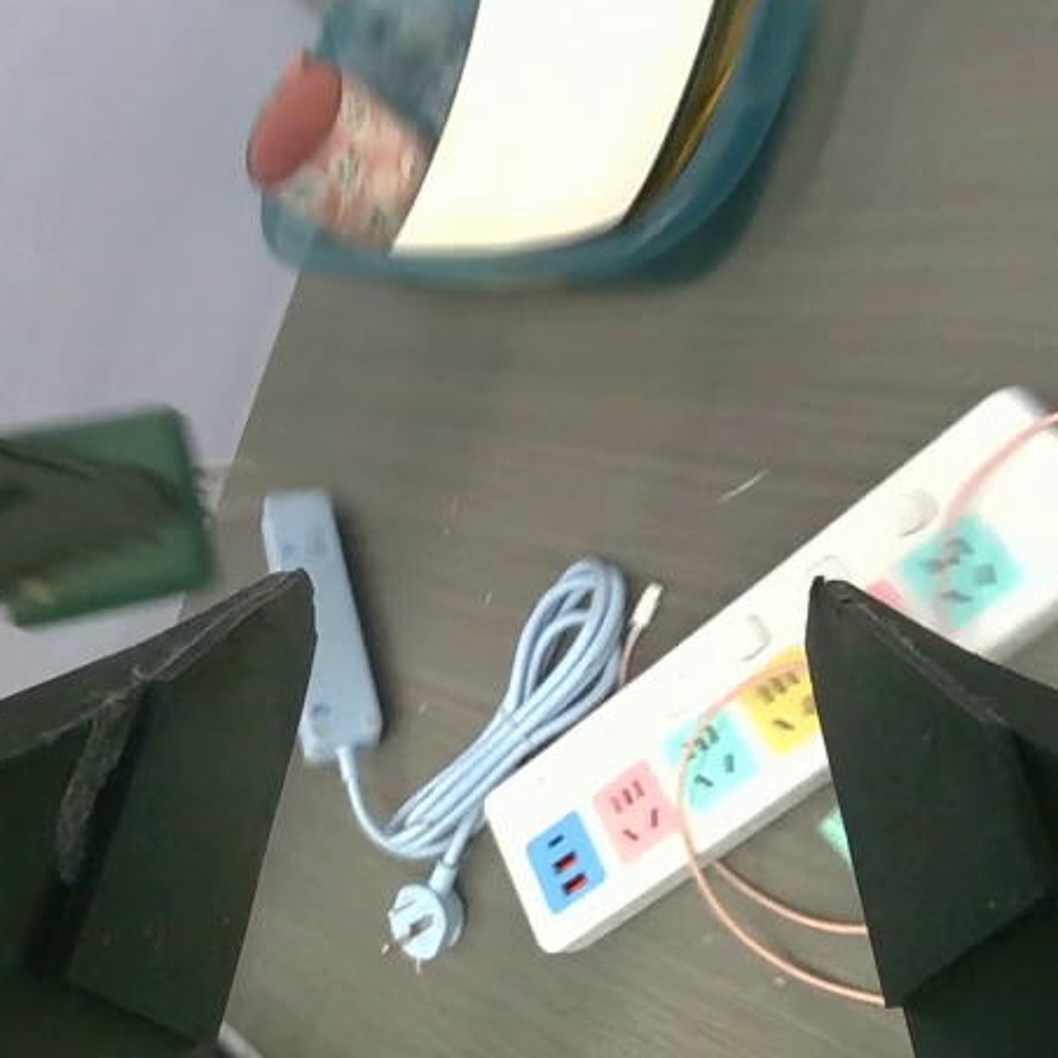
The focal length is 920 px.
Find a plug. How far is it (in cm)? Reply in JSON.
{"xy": [429, 911], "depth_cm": 45.4}
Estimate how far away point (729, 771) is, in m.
0.371
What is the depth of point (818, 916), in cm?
36.6
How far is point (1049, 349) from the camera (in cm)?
37.4
